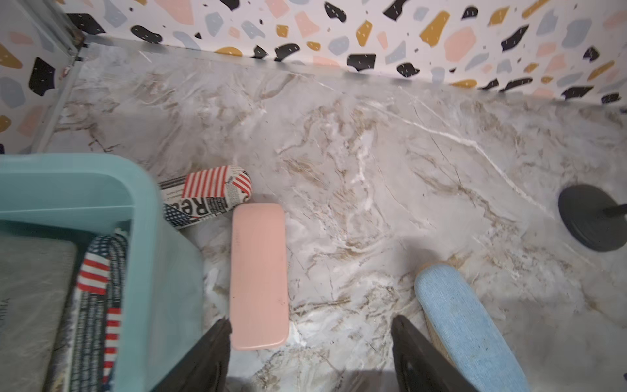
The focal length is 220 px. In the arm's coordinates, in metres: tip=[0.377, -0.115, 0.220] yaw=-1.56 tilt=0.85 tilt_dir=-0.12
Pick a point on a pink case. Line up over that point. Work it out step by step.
Pink case: pixel (260, 275)
Where the gripper would land: (288, 307)
Error right in the image: about -0.034 m
Error up in the image: about 0.033 m
Image right, in the arm's axes = (cos(yaw), sin(yaw)) = (cos(-1.56), sin(-1.56)) = (0.011, -1.000)
Image up, in the arm's axes = (-sin(yaw), cos(yaw)) = (1.000, 0.011)
Move = error right * image right + error up * image up = -0.034 * (0.011, -1.000) + 0.033 * (1.000, 0.011) = (0.033, 0.034) m
Target = tip + move = (0.377, -0.115) + (0.033, 0.034) = (0.410, -0.081) m
Length of the move = sqrt(0.033^2 + 0.034^2) = 0.047 m
Already lined up (within 0.02 m)? 0.047 >= 0.02, so no
